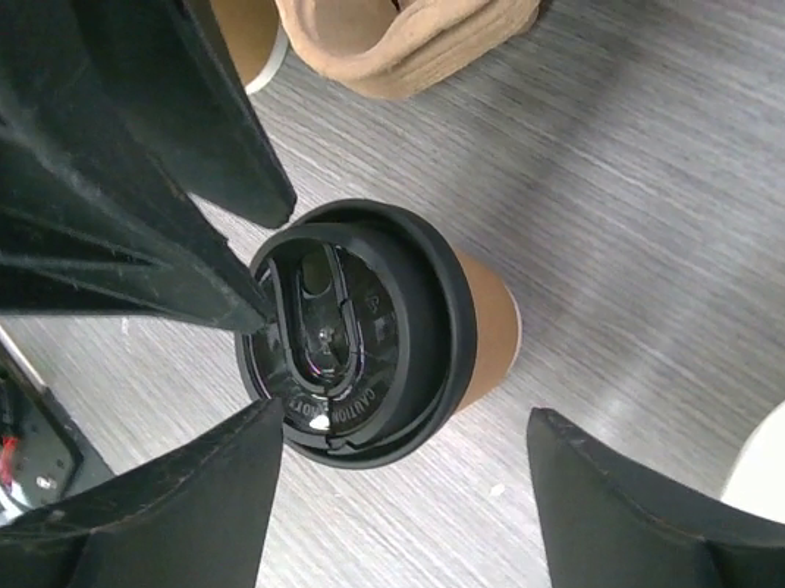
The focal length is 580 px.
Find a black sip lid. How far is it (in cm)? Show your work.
Location: (357, 351)
Endpoints: (273, 236), (425, 439)
Apparent span = √((425 - 273)² + (439 - 236)²) = 254 px
Actual span ≈ 7.8 cm
Distance from the camera = focal length · actual span / apparent span = 580 · 7.8 / 254 = 17.8 cm
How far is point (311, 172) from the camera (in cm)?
30.7
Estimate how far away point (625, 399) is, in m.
0.235
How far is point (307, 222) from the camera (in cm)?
18.5
